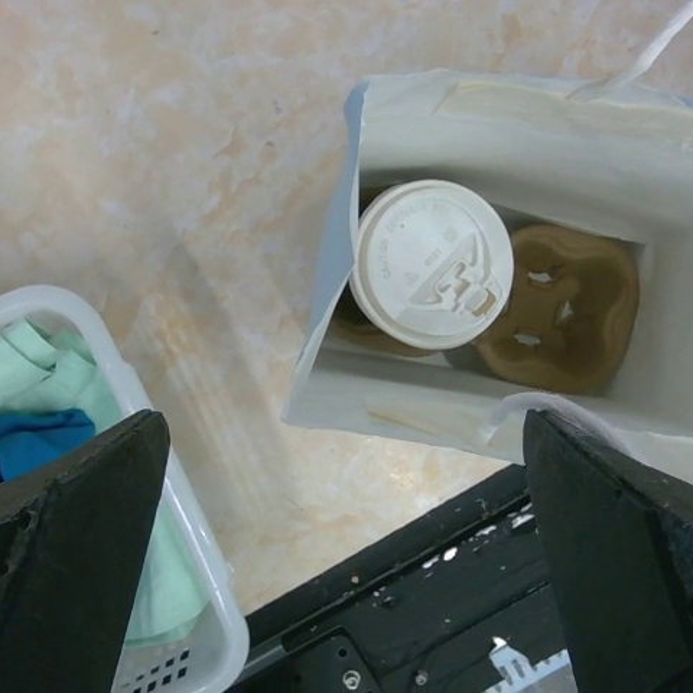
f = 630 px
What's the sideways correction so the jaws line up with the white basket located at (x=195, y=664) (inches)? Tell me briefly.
Approximately 3.6 inches to the left.
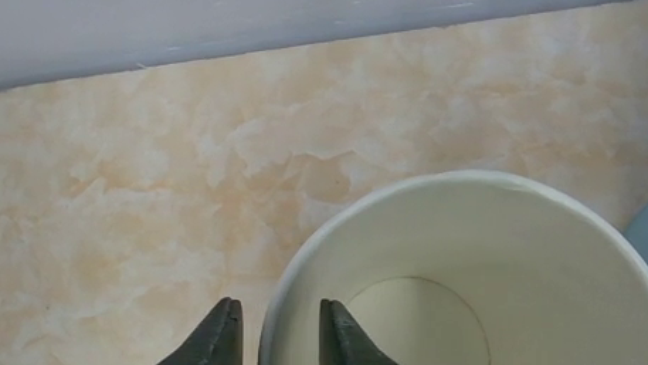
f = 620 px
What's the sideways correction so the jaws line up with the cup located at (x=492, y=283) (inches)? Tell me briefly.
Approximately 2.5 inches to the right.
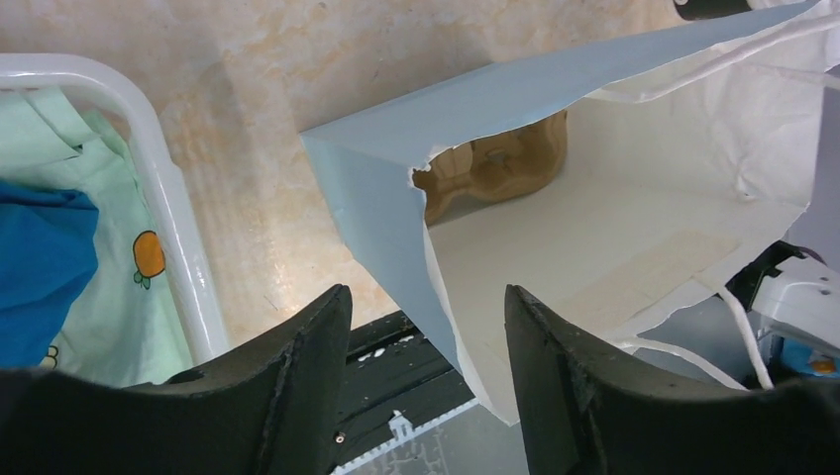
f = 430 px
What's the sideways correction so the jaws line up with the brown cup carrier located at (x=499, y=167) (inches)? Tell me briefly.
Approximately 2.7 inches to the right.
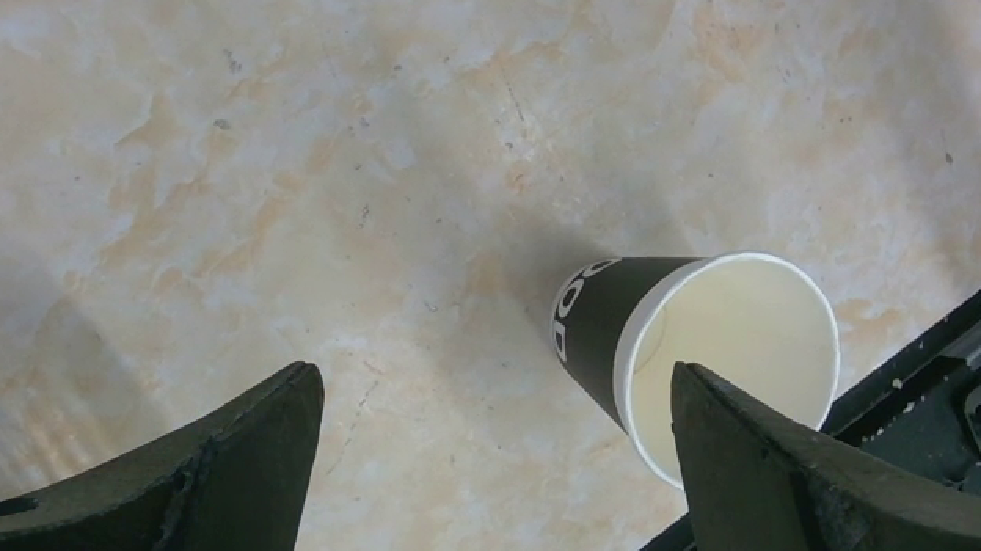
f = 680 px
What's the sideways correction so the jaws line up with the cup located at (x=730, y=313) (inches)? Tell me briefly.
Approximately 3.9 inches to the right.
